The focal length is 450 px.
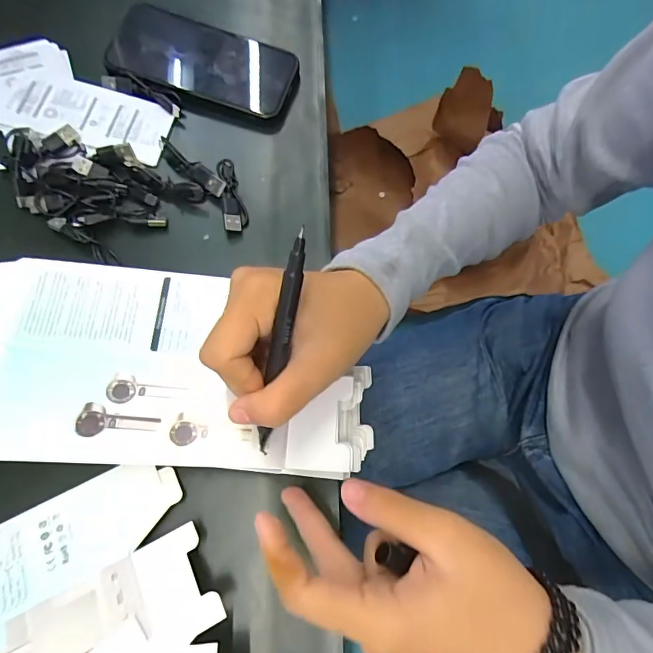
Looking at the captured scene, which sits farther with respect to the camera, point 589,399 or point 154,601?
point 589,399

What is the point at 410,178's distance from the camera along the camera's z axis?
4.021ft

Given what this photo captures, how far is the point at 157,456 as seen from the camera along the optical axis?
0.246 metres

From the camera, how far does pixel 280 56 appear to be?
0.413 metres

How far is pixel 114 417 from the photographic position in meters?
0.251

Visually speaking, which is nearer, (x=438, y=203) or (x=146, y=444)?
(x=146, y=444)

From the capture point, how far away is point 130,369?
262mm

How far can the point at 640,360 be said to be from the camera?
0.814 ft

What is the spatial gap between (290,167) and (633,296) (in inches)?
10.50

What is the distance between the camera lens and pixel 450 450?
40.6cm

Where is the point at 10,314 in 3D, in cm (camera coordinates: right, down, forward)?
(-18.3, -0.5, 26.9)

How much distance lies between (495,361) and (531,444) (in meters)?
0.086

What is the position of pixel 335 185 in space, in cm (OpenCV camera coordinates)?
(2.6, -36.8, 124.4)

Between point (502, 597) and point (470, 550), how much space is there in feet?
0.070

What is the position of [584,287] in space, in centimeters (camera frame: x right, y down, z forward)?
(65.4, -9.5, 114.2)

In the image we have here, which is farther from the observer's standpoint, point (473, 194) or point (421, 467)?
point (421, 467)

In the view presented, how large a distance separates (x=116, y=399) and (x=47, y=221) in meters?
0.172

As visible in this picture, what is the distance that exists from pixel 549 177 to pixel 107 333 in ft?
0.997

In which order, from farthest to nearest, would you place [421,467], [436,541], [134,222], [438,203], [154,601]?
1. [421,467]
2. [134,222]
3. [438,203]
4. [154,601]
5. [436,541]

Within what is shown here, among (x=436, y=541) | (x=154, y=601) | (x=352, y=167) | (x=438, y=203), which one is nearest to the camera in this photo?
(x=436, y=541)

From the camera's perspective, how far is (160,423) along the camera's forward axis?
0.825ft

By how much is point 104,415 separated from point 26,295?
0.295ft

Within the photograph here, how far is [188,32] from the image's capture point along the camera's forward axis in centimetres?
41.3
